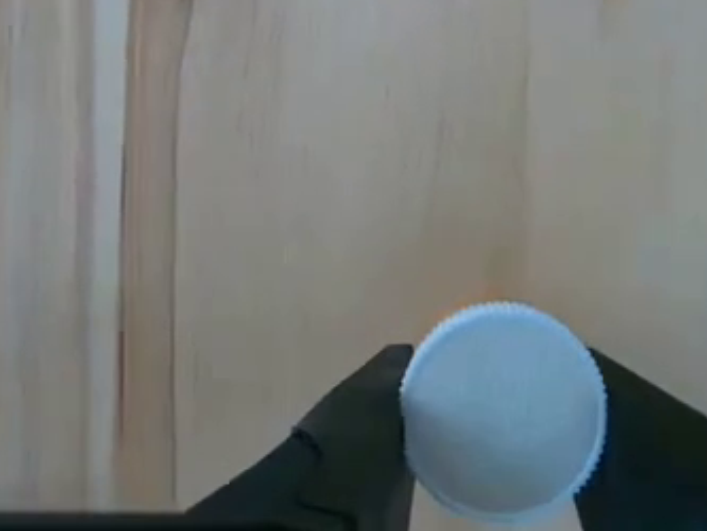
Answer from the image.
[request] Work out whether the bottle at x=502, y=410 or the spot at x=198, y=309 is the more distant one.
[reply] The spot at x=198, y=309 is more distant.
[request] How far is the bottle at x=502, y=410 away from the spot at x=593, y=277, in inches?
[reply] Straight line: 3.2 in.
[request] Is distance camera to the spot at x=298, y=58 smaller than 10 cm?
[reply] No.
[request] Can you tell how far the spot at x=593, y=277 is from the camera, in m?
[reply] 0.151 m from the camera.
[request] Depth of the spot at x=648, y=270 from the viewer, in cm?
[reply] It's 15.0 cm away.
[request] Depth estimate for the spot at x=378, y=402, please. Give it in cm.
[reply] Looks like 8.3 cm.
